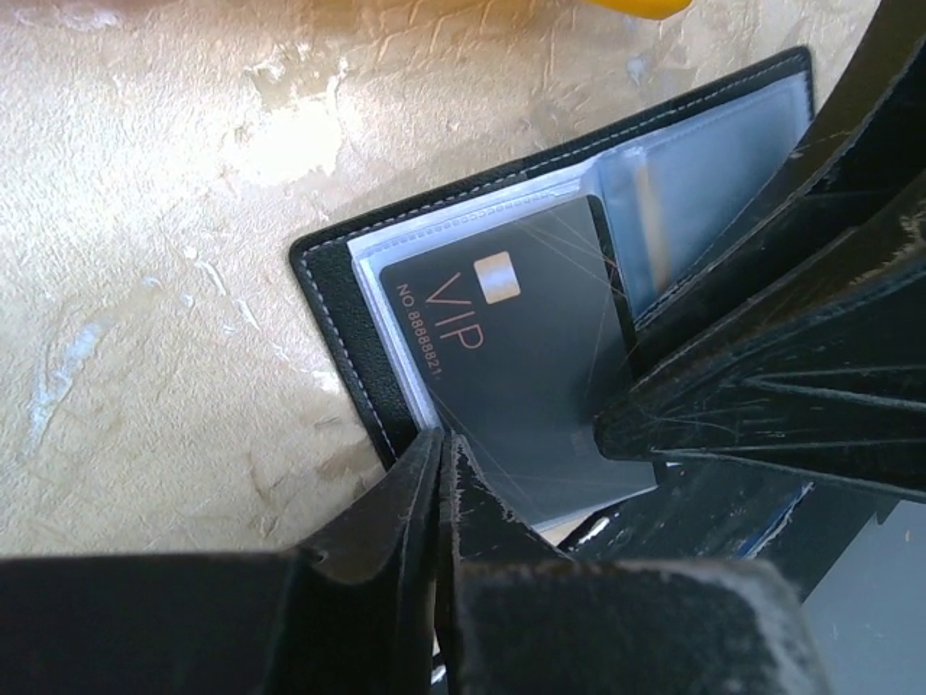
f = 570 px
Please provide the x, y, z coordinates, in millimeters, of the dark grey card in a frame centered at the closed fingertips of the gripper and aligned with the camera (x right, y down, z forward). (17, -34, -11)
